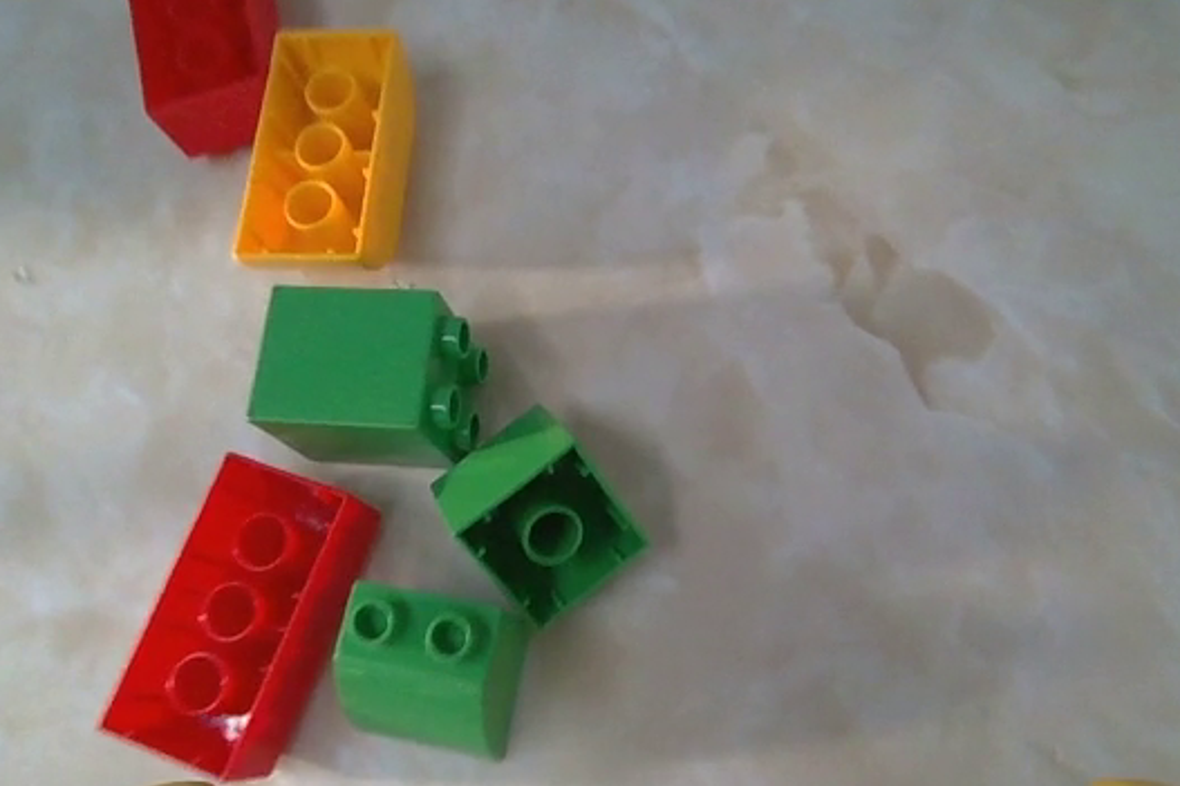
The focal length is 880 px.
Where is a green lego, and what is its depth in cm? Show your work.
Position in the image: (368, 372)
Edges: (255, 370), (485, 380)
Size in pixels = √((485 − 255)² + (380 − 370)²) = 230 px
True size ≈ 5.1 cm
Distance from the camera = focal length × true size ÷ size in pixels = 880 × 5.1 ÷ 230 = 19.5 cm
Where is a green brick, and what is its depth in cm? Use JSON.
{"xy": [428, 663], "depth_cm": 17.2}
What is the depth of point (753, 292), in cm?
21.8
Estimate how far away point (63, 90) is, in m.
0.251
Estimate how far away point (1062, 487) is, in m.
0.200
